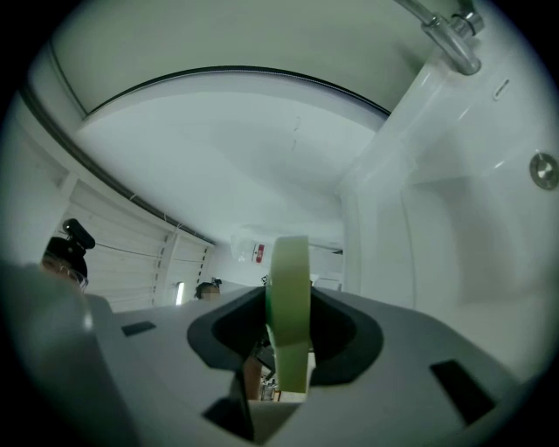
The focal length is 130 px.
### Of the spot at (378, 151) and the spot at (182, 160), which is a longer way from the camera?
A. the spot at (378, 151)
B. the spot at (182, 160)
B.

### How far away does the spot at (238, 226) sit from the point where this was shot?
A. 1.989 m
B. 1.364 m
C. 0.935 m
B.

### What's the camera's distance to the spot at (389, 218)?
A. 0.448 m
B. 0.258 m
C. 0.086 m
D. 0.149 m
B.

### Calculate the distance from the spot at (182, 160) to the spot at (389, 218).
A. 0.178 m
B. 0.776 m
C. 0.372 m
B.

### Quick one: depth of the spot at (381, 171)?
A. 1.388 m
B. 3.000 m
C. 0.642 m
D. 0.297 m
D.

### how far is the spot at (381, 171) from the spot at (175, 211) in real life
A. 1.927 m
B. 3.236 m
A.

### Find the distance between the spot at (175, 211) and the camera.
A. 4.246 m
B. 2.909 m
C. 1.992 m
D. 1.365 m
D.

### In this picture, how far from the camera is the spot at (321, 272)?
A. 1.329 m
B. 2.461 m
C. 4.557 m
A.

